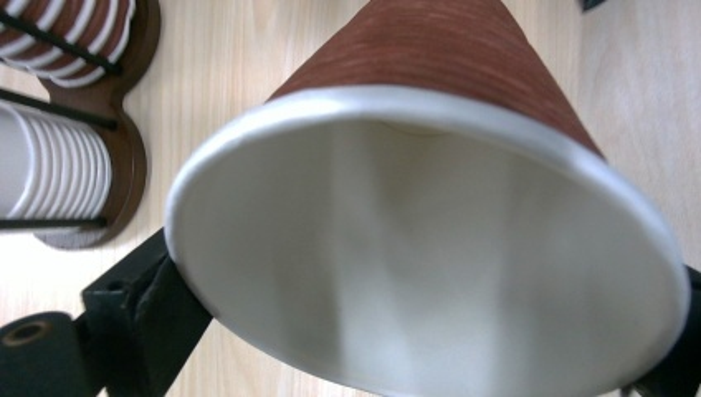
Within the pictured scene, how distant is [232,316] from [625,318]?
7.8cm

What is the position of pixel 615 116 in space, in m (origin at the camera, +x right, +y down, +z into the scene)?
(0.128, -0.040, 0.172)

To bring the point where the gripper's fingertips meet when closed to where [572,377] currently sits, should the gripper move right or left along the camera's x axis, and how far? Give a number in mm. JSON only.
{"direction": "right", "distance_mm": 35}

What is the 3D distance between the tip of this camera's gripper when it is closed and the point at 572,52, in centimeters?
14.6

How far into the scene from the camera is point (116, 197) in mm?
232

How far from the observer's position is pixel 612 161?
17.1 centimetres

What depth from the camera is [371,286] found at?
10.1 centimetres

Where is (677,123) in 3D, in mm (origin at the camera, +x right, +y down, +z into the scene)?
(151, -35, 165)

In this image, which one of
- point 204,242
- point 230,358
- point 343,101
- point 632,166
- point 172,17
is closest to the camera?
point 343,101

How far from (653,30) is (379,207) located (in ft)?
0.565

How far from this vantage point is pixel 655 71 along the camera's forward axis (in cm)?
16.8

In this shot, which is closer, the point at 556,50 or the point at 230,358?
the point at 556,50

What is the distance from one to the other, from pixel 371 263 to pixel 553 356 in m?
0.048

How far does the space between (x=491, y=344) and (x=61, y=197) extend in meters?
0.235

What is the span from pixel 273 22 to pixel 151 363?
0.701 ft

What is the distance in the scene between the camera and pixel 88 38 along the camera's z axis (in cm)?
21.3

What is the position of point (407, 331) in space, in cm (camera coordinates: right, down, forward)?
(1.5, 3.6, 9.7)

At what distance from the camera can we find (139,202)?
240 mm

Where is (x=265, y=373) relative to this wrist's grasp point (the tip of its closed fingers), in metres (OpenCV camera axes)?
(-0.060, 0.095, 0.097)

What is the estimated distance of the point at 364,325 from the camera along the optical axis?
0.099 m

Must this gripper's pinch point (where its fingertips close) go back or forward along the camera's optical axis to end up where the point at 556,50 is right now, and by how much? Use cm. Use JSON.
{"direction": "forward", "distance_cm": 6.7}

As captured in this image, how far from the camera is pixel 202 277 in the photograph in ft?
0.244

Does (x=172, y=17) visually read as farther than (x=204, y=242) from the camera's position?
Yes

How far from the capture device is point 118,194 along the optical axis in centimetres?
23.2

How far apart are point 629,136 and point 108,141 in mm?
300

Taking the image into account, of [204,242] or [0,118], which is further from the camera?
[0,118]

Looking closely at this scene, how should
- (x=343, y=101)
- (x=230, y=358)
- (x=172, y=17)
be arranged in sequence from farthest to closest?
1. (x=172, y=17)
2. (x=230, y=358)
3. (x=343, y=101)
